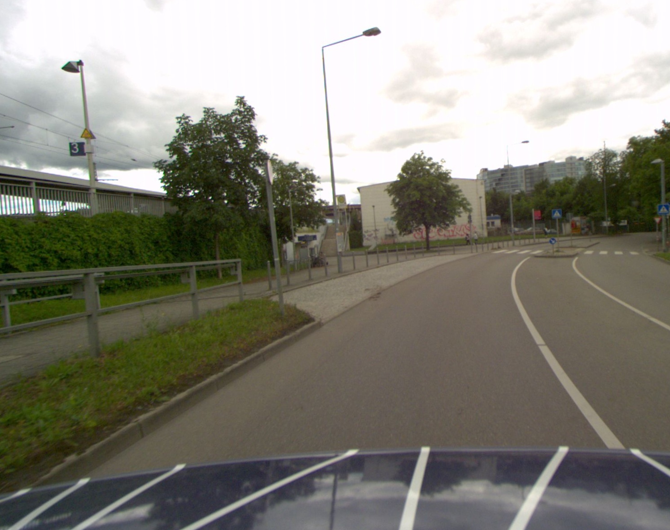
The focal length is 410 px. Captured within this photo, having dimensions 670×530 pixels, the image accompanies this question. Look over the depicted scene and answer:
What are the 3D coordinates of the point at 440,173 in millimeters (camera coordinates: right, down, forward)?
(11418, -9734, 41741)

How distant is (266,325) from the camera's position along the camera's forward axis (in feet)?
24.5

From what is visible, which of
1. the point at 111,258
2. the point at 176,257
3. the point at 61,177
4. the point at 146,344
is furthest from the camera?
the point at 61,177

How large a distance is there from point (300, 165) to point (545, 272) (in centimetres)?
2242

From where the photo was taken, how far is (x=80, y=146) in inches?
693

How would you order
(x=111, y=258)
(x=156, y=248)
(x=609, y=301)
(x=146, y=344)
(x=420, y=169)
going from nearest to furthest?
1. (x=146, y=344)
2. (x=609, y=301)
3. (x=111, y=258)
4. (x=156, y=248)
5. (x=420, y=169)

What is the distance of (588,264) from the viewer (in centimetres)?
1812

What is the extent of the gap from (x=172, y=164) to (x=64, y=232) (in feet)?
23.0

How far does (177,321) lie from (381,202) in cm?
5214

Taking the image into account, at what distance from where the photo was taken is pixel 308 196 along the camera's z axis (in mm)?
32772

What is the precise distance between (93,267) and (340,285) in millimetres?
7999

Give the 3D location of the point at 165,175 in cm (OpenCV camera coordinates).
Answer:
(-713, -400, 2009)

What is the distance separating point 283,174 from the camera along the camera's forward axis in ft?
107

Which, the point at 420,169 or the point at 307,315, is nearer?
the point at 307,315

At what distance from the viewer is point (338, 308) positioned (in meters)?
10.0

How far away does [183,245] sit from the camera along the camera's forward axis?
2138cm

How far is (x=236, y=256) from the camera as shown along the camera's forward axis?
27.6m

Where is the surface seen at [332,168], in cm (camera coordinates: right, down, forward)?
(9, -430, 1847)

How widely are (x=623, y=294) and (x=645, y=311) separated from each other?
244 centimetres

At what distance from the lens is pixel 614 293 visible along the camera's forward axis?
32.6 feet

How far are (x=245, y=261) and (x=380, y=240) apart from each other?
34.1 m

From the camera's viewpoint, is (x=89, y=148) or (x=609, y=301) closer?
(x=609, y=301)

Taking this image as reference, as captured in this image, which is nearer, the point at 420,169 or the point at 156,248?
the point at 156,248
